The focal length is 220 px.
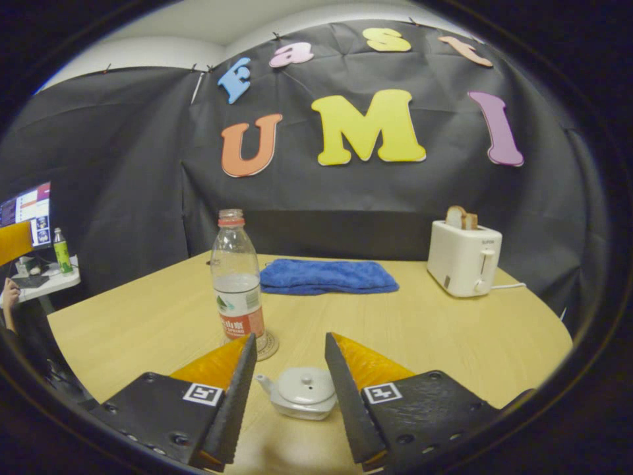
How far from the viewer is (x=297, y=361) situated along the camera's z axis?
24.8 centimetres

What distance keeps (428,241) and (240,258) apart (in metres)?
0.585

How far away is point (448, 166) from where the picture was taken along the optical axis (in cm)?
52.2

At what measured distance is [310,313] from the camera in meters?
0.391

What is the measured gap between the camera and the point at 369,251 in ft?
2.270

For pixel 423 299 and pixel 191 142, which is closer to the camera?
pixel 423 299

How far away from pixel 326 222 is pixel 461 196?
0.462 metres

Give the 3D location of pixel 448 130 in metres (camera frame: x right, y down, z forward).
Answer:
(0.430, -0.378, 0.492)

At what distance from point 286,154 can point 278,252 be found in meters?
0.432

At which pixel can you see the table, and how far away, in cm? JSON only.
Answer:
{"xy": [434, 336], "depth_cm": 27.7}

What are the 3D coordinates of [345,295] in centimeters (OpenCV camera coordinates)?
(6.9, 15.0, 46.3)

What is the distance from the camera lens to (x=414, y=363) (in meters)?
0.225

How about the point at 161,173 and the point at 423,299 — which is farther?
the point at 161,173

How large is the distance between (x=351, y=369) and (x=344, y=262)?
1.738ft

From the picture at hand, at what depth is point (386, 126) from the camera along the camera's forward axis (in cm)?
58.6

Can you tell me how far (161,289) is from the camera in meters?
0.476

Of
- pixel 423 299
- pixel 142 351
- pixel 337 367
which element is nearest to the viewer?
pixel 337 367

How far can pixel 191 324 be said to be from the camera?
0.326 metres
